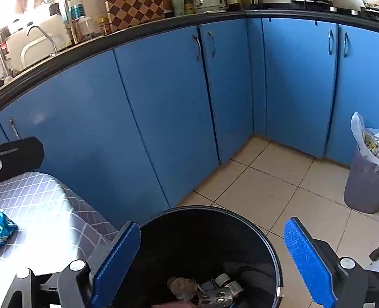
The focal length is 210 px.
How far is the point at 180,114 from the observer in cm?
81.4

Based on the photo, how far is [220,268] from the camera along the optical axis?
409 millimetres

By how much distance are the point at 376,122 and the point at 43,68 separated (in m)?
1.24

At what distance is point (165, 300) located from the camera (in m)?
0.36

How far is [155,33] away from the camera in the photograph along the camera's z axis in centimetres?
61.6

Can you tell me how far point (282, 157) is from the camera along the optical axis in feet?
3.72

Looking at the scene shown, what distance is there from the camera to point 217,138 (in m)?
1.03

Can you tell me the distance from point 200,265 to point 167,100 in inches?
21.90

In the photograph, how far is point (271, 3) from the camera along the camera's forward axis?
115.0cm

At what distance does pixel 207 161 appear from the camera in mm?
1040

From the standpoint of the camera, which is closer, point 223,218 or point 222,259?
point 223,218

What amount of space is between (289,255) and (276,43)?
0.94 metres

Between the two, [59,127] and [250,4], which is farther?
[250,4]

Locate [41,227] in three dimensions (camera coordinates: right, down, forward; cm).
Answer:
(-21.0, 9.7, 23.2)

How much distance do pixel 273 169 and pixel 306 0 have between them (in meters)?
0.98

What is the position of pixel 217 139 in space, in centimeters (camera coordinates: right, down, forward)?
(13.6, -7.2, 103.0)

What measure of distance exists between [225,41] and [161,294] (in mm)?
939

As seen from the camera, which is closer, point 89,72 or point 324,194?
point 89,72

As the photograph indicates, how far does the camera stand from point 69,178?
0.56 metres

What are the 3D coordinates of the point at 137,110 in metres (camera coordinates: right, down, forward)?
(-0.170, -0.140, 0.672)

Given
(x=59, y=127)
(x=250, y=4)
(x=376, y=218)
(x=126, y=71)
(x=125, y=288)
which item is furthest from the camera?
(x=250, y=4)

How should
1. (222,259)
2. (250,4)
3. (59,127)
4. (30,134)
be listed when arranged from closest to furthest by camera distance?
1. (222,259)
2. (30,134)
3. (59,127)
4. (250,4)

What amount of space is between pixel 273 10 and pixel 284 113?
55.6cm
